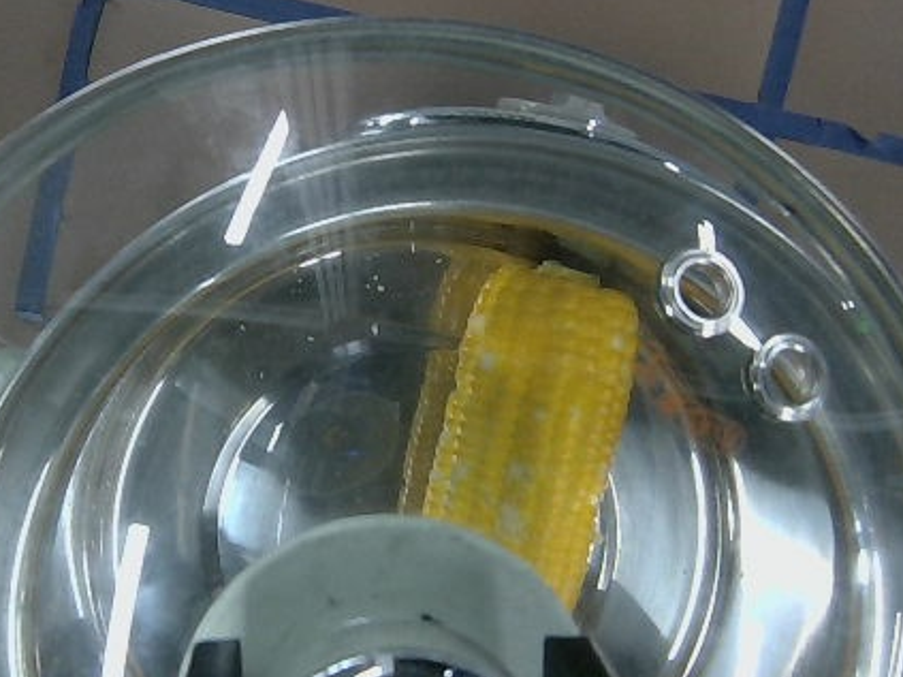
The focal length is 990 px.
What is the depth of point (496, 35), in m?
0.18
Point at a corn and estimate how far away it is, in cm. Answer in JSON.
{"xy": [534, 415], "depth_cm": 26.0}
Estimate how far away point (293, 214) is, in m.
0.21
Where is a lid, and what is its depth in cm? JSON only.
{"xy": [50, 441], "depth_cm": 21.8}
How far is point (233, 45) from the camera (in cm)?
18.4
